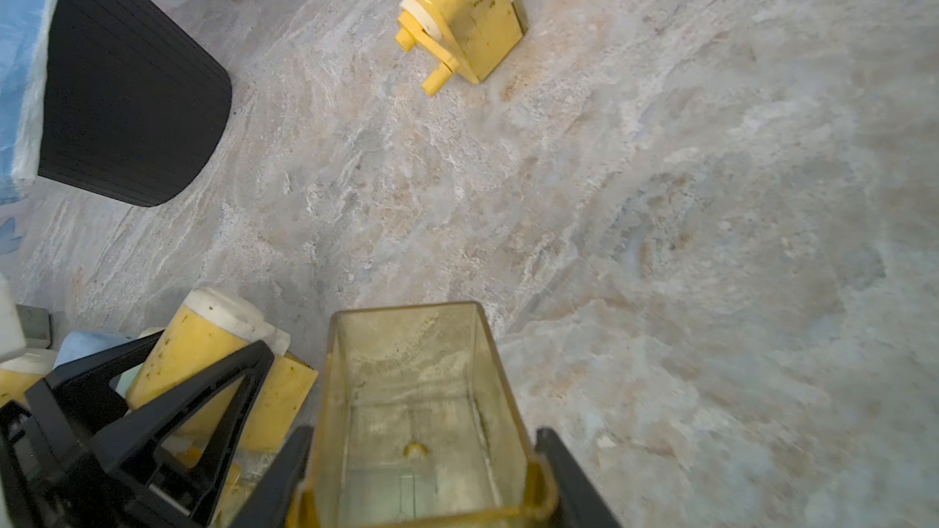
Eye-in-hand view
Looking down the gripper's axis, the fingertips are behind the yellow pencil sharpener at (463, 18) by 0.24 m.
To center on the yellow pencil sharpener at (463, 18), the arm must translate right.
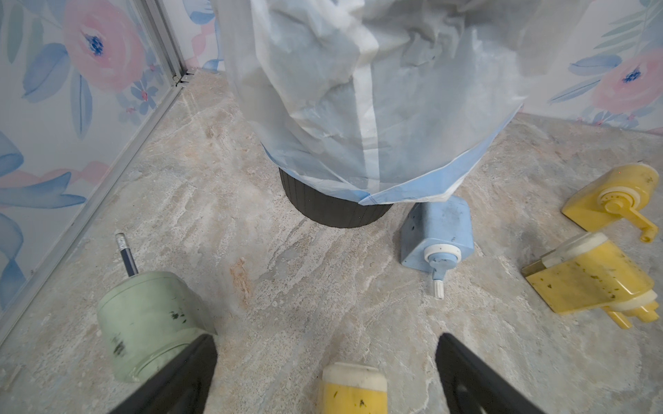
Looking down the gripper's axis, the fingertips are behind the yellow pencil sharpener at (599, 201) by 0.23 m.
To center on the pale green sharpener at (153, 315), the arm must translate left.
